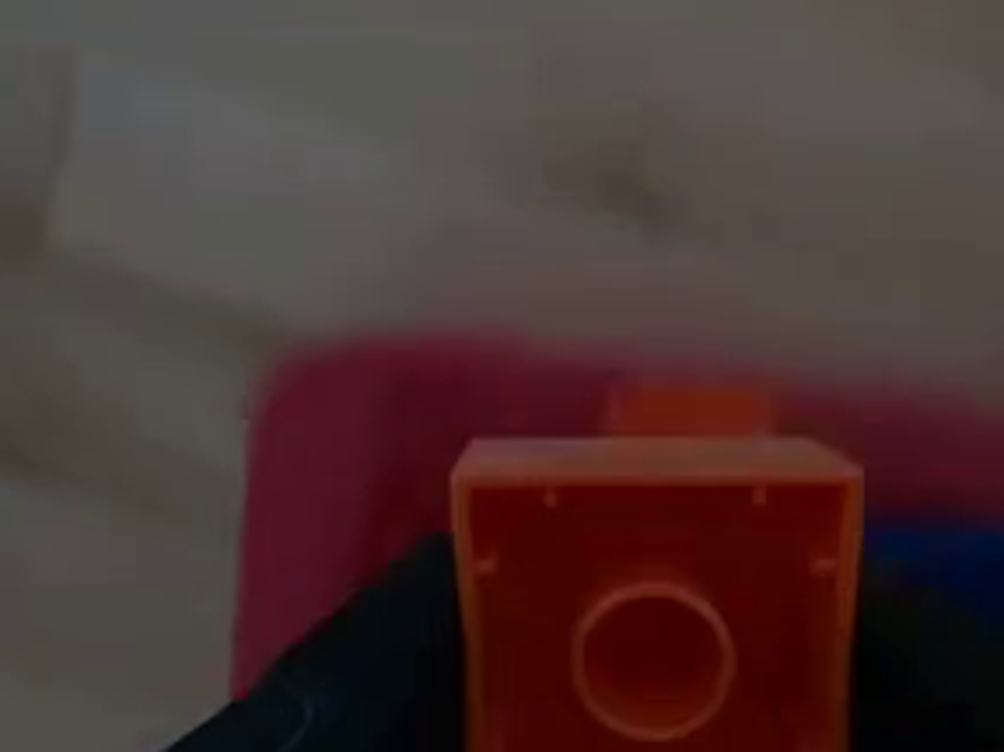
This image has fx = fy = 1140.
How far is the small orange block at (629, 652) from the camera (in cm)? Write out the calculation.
True size ≈ 2.9 cm
Opposite edges: (467, 652), (848, 652)
Apparent size = 848 - 467 = 381 px
Depth = focal length × true size / apparent size = 1140 × 2.9 / 381 = 8.7 cm
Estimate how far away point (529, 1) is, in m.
0.23
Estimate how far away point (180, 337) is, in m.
0.24
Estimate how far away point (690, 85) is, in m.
0.23
